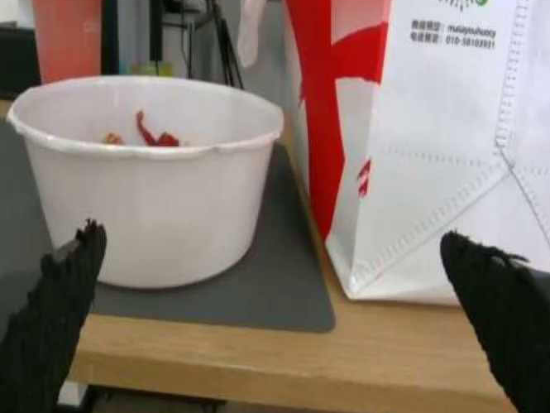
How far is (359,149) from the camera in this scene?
31.7 cm

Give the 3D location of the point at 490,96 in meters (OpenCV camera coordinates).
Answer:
(0.151, -0.058, 0.302)

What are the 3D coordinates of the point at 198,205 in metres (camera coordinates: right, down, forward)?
(-0.056, 0.000, 0.290)

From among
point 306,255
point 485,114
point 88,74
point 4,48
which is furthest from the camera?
point 4,48

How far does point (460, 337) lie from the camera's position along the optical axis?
32.5 centimetres

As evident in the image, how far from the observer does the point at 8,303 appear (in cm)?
7.7

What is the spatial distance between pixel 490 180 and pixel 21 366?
1.050ft

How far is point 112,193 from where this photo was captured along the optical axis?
0.270m

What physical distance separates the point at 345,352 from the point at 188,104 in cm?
28.0

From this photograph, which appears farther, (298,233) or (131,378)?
(298,233)

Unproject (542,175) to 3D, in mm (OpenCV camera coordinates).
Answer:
(196, -17, 314)

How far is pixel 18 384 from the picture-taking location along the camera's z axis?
7.4 cm

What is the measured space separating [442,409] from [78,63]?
43.5 centimetres

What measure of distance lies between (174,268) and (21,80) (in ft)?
1.885

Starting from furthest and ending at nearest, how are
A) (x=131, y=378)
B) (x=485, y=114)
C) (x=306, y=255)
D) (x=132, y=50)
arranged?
(x=132, y=50) > (x=306, y=255) > (x=485, y=114) > (x=131, y=378)

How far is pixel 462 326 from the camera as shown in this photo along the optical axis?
1.105 feet

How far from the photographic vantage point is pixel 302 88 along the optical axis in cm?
37.0

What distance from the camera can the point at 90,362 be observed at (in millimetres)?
265

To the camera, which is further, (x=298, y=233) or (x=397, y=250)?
(x=298, y=233)

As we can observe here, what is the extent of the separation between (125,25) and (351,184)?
1070 mm

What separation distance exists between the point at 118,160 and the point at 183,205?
50 mm

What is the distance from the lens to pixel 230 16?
287.9 centimetres

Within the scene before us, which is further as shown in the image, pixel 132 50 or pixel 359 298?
pixel 132 50
